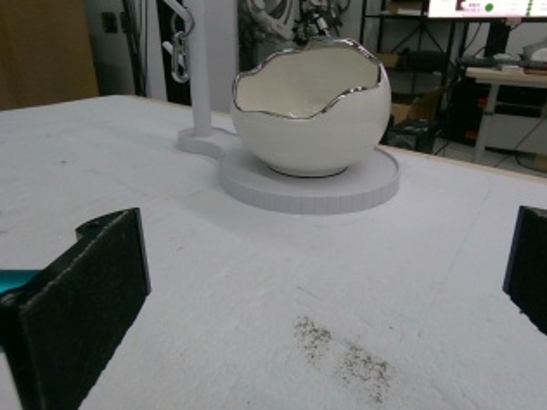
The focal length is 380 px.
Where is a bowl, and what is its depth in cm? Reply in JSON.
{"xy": [329, 70], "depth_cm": 34.2}
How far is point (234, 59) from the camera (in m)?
2.354
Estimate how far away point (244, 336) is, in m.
0.177
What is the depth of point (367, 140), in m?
0.293
